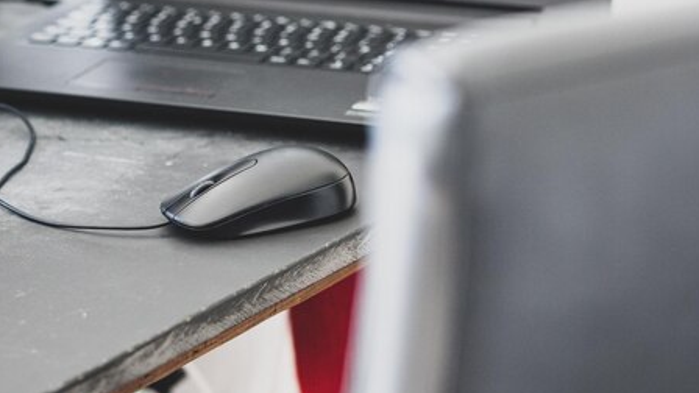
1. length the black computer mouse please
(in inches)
4.0 in
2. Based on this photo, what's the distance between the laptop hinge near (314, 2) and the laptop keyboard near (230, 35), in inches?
4.0 in
